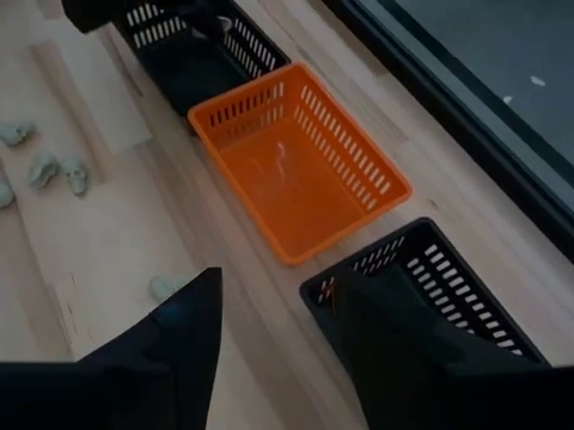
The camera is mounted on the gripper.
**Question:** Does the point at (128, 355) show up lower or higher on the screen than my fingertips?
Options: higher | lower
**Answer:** lower

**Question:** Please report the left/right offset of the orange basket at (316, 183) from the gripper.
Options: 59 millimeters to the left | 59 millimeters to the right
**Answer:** 59 millimeters to the right

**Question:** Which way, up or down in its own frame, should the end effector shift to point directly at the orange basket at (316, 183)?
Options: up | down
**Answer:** down

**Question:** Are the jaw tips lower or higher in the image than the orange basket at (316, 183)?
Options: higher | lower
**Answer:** lower

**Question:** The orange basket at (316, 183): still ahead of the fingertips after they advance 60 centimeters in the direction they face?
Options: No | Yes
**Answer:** No

